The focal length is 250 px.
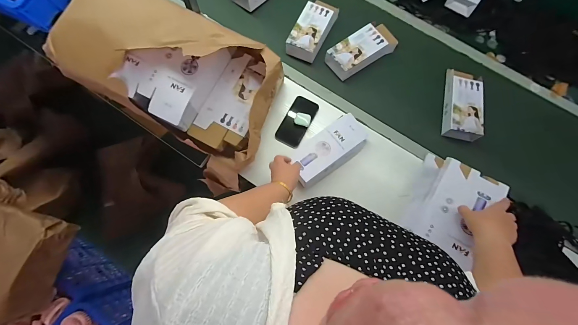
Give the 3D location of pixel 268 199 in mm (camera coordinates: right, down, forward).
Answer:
(-41, 75, 512)

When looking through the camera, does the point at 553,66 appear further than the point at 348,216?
Yes

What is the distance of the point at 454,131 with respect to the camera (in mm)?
749

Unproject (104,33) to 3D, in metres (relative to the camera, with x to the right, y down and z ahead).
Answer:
(-0.458, -0.321, 0.626)

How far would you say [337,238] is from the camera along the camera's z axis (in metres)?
0.314

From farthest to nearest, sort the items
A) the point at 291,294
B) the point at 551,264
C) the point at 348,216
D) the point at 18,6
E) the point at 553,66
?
the point at 553,66, the point at 18,6, the point at 551,264, the point at 348,216, the point at 291,294

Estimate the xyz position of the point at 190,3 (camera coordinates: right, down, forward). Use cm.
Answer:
(-31.4, -50.3, 79.9)

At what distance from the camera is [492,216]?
1.738 ft

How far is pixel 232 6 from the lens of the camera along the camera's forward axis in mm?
883

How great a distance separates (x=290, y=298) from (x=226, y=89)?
2.051ft

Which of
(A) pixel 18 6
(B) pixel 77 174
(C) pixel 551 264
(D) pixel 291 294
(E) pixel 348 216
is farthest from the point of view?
(B) pixel 77 174

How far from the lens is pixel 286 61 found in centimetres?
83.8

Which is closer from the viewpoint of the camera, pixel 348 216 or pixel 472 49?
pixel 348 216

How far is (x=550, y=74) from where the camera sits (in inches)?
32.82

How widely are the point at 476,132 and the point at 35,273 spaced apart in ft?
4.586

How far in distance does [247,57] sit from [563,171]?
1107mm

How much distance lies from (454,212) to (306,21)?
0.702m

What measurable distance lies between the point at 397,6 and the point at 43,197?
1.695m

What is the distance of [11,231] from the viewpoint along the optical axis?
81.2 cm

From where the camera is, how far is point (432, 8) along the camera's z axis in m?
0.875

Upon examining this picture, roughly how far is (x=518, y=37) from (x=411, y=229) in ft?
2.597

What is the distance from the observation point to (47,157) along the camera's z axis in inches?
48.75

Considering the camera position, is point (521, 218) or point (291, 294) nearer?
point (291, 294)
